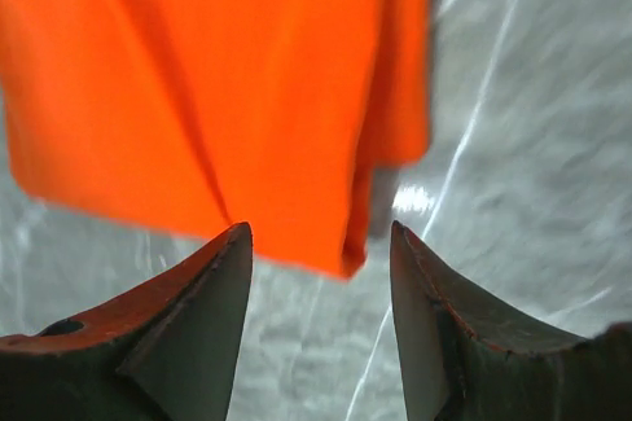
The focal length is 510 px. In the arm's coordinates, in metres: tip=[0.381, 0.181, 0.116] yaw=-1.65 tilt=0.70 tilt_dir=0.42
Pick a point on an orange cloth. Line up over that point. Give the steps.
Orange cloth: pixel (206, 30)
Where the gripper would land: (406, 160)
Gap right in the picture ≈ -0.086 m
Gap up in the picture ≈ 0.058 m
Picture right, in the arm's axes = (cos(yaw), sin(yaw)) = (cos(-1.65), sin(-1.65)) = (-0.079, -0.997)
Picture up, in the arm's axes = (-sin(yaw), cos(yaw)) = (0.997, -0.079)
Move = gap right × picture right + gap up × picture up = -0.086 × (-0.079, -0.997) + 0.058 × (0.997, -0.079) = (0.065, 0.081) m
Goal = tip + move = (0.381, 0.181) + (0.065, 0.081) = (0.446, 0.262) m
Distance to move = √(0.065² + 0.081²) = 0.104 m
Lined up to begin with (within 0.02 m)? 0.104 ≥ 0.02, so no
